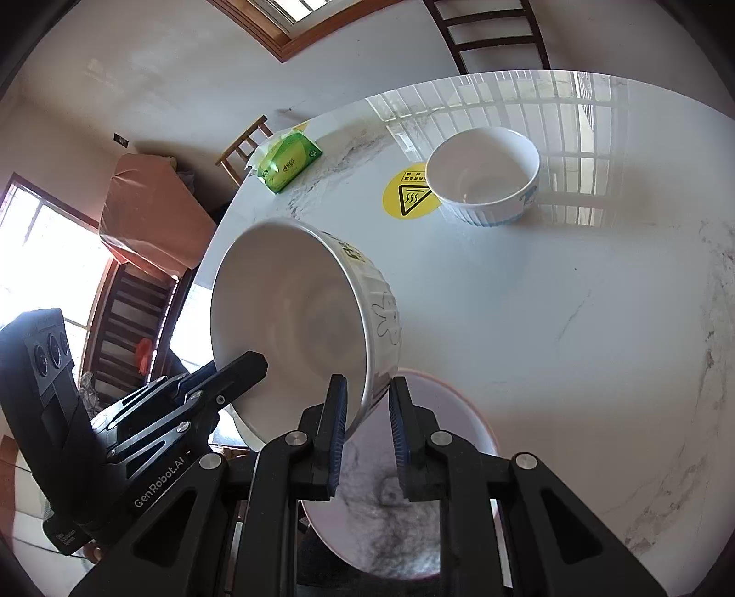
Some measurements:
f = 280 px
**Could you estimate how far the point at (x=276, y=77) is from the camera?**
0.923 metres.

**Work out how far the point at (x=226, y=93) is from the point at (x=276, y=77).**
0.351 metres

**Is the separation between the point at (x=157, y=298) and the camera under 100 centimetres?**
No.

